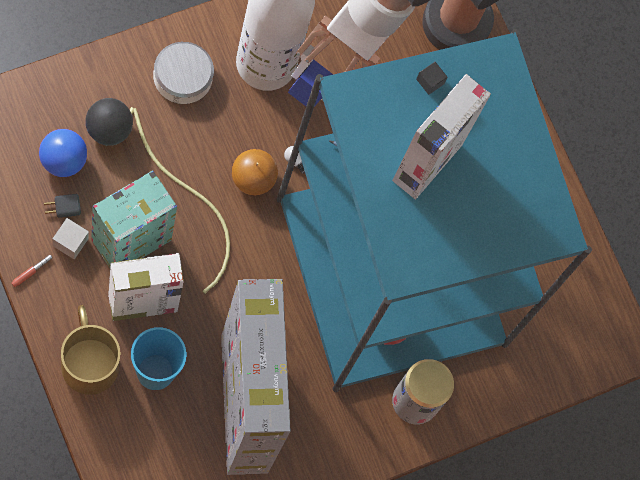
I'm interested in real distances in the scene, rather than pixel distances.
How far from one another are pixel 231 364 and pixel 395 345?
27.7 cm

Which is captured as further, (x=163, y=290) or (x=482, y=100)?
(x=163, y=290)

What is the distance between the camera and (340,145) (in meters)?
2.395

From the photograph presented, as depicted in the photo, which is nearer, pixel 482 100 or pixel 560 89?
pixel 482 100

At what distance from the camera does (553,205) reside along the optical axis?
240.5cm

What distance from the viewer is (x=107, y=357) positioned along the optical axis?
2774 mm

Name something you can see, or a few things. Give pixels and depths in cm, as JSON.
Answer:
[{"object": "block", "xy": [431, 78], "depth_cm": 240.7}]

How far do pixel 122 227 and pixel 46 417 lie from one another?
0.846 m

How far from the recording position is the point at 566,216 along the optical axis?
94.62 inches

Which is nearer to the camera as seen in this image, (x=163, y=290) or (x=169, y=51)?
(x=163, y=290)

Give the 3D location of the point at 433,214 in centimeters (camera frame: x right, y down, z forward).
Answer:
(13.4, -3.0, 238.4)

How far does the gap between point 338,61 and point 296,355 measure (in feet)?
1.459

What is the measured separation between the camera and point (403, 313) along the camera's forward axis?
2.586 metres

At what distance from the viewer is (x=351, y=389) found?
2806mm

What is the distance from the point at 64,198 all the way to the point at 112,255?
0.133m

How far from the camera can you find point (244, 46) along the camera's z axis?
9.266 ft

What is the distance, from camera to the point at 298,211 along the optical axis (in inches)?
112.28

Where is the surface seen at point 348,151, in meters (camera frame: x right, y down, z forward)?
(0.034, -0.105, 2.394)
